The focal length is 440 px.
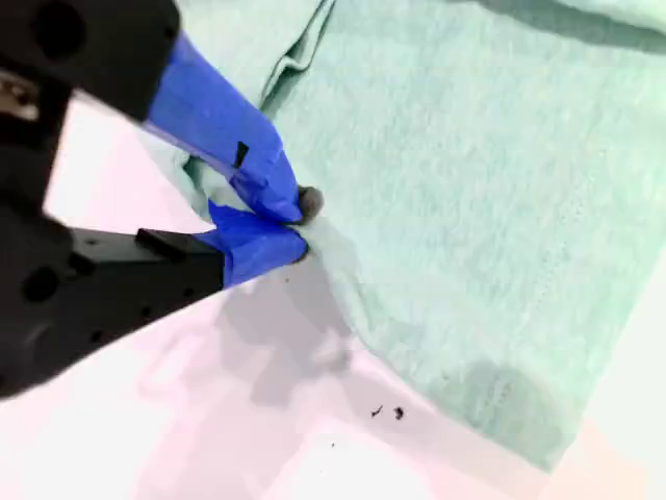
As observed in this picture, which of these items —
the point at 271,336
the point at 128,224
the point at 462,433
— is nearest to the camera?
the point at 462,433

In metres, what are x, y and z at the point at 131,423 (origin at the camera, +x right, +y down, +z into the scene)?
(-0.093, 0.083, 0.189)

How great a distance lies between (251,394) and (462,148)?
12.2cm

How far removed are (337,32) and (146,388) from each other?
6.98 inches

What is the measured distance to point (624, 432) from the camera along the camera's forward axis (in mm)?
118

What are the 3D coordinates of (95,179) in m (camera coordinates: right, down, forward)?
(-0.137, -0.036, 0.240)

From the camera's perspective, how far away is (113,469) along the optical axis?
7.36 inches

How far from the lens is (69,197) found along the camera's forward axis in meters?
0.245

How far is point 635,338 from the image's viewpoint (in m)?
0.119

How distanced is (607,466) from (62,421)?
216mm

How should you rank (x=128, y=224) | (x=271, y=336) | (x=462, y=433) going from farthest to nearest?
(x=128, y=224) > (x=271, y=336) > (x=462, y=433)

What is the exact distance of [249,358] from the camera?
172 mm

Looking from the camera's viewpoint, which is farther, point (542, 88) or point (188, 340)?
point (188, 340)

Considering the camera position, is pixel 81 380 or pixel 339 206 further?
pixel 81 380

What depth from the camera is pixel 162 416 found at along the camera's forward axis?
0.600ft

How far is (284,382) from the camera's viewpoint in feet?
0.534

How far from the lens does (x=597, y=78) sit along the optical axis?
141 millimetres

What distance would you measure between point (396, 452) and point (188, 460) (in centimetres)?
8.4

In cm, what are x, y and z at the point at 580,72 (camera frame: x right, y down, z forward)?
(7.0, -5.8, 14.2)

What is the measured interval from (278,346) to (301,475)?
47mm

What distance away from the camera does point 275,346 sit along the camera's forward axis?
0.168 metres

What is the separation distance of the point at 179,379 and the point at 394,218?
11.8 cm

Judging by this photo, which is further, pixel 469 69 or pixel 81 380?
pixel 81 380
